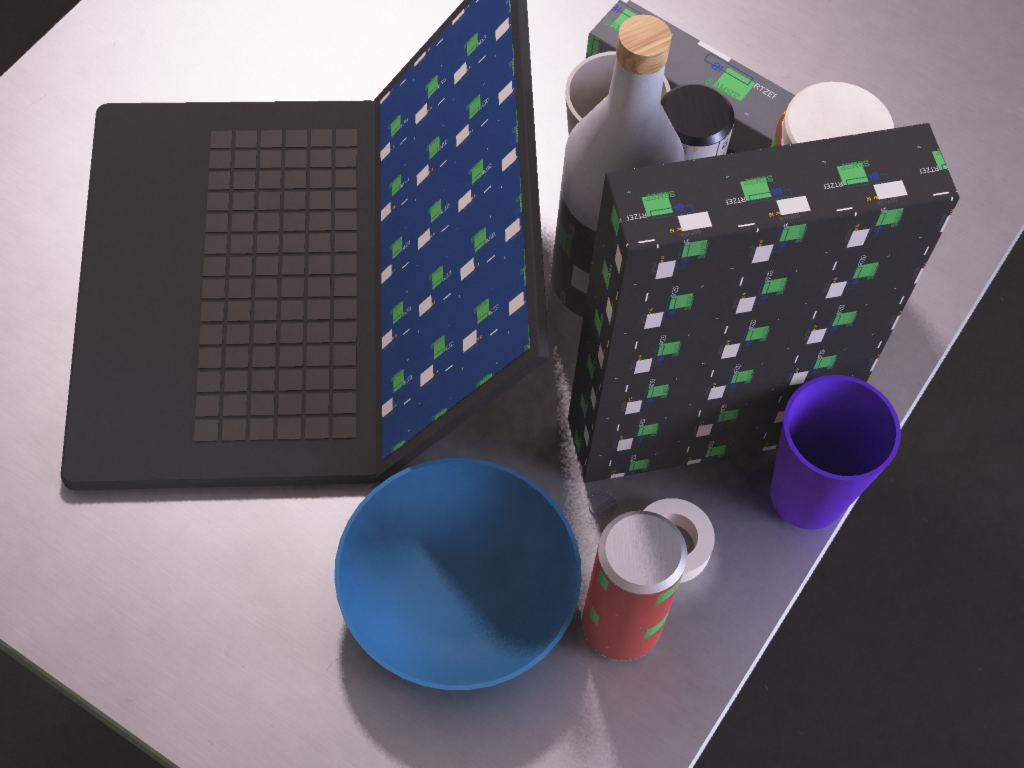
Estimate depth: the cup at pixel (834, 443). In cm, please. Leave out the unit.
108.2
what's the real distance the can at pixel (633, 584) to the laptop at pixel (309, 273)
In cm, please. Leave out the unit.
37.4
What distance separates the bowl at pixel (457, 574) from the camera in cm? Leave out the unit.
106.0
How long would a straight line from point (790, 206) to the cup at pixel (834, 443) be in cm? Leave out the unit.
27.7
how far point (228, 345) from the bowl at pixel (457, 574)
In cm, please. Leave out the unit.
23.6
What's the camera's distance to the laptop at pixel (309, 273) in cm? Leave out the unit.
115.5
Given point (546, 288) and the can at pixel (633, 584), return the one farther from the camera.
point (546, 288)
